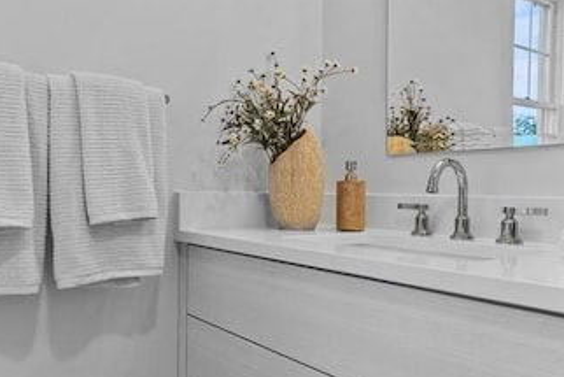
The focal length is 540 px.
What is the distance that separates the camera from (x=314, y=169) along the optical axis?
1.49 meters

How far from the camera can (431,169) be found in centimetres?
147

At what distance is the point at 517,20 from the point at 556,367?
910mm

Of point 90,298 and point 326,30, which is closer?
point 90,298

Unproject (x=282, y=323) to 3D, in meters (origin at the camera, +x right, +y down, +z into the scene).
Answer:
(0.00, 0.27, 1.10)

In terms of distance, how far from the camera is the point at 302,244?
1.14 m

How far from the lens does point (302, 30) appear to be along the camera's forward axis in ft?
5.76

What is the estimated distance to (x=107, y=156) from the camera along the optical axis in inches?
45.2

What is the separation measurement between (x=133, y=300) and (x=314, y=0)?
3.64 feet

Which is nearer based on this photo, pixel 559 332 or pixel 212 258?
pixel 559 332

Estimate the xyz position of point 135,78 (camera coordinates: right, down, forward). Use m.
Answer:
(-0.38, -0.29, 1.35)

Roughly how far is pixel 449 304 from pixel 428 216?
0.69 meters

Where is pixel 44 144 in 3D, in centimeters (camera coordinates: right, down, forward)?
(-51, -9, 108)

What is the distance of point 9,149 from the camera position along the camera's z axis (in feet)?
3.24

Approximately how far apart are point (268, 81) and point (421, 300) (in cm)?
98

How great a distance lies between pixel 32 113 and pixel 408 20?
3.46 ft

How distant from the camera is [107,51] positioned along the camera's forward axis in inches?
50.8

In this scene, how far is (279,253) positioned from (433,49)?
0.78m

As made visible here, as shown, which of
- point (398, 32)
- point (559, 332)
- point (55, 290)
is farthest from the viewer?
point (398, 32)

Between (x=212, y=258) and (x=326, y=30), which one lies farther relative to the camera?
(x=326, y=30)

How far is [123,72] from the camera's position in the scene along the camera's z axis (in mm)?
1322

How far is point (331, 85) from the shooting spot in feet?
5.79

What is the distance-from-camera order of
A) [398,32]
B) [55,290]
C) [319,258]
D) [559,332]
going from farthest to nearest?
1. [398,32]
2. [55,290]
3. [319,258]
4. [559,332]
